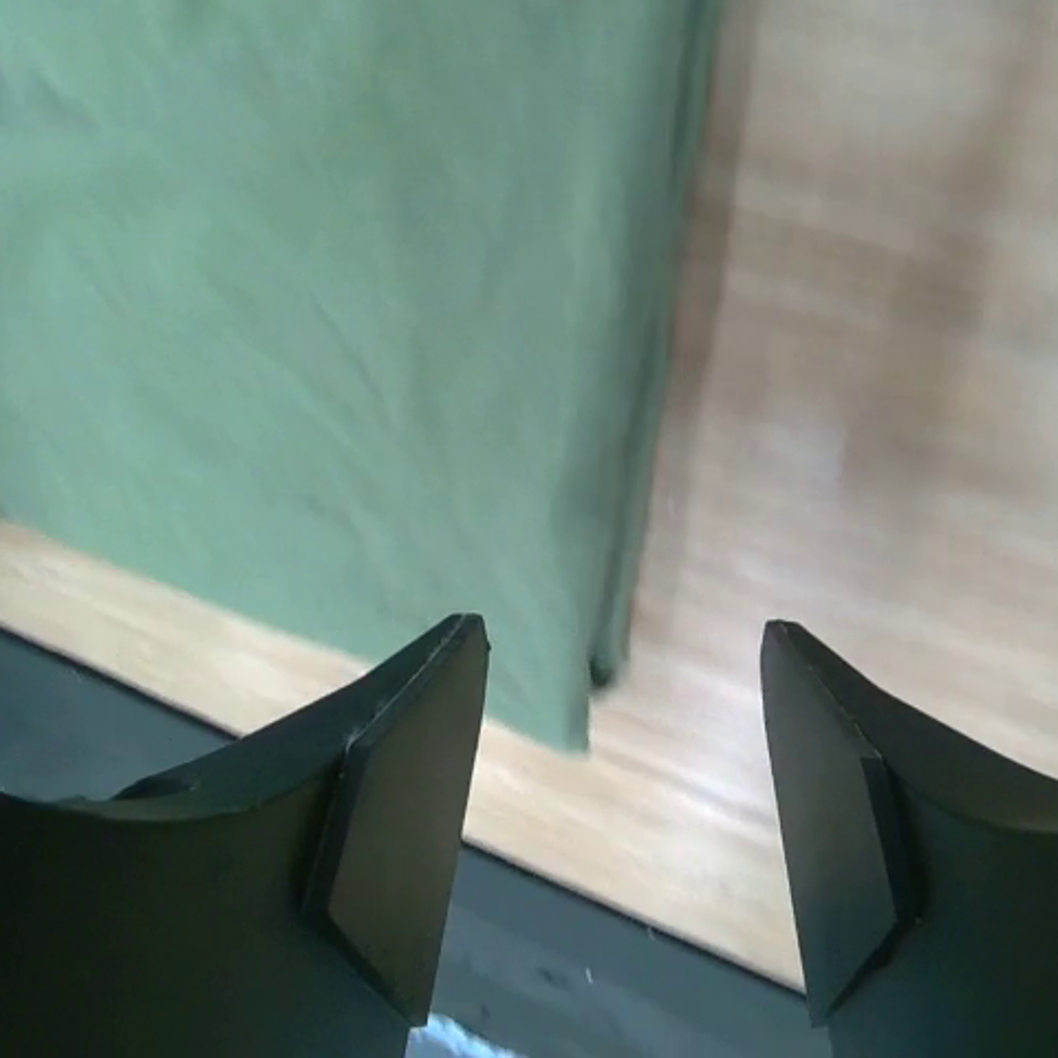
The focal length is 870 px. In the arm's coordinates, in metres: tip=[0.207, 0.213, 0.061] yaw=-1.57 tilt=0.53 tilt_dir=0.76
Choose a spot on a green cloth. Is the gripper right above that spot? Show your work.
Green cloth: at (300, 285)
Going straight down, the gripper lands at: (704, 513)
Error right in the picture ~ -0.098 m
Error up in the picture ~ 0.042 m
Picture right, in the arm's axes = (cos(yaw), sin(yaw)) = (cos(-1.57), sin(-1.57)) = (0.001, -1.000)
Picture up, in the arm's axes = (-sin(yaw), cos(yaw)) = (1.000, 0.001)
Move = error right * picture right + error up * picture up = -0.098 * (0.001, -1.000) + 0.042 * (1.000, 0.001) = (0.042, 0.098) m
New position = tip + move = (0.207, 0.213) + (0.042, 0.098) = (0.249, 0.311) m
Length of the move = sqrt(0.042**2 + 0.098**2) = 0.107 m
Lined up (within 0.02 m)? 0.107 >= 0.02, so no
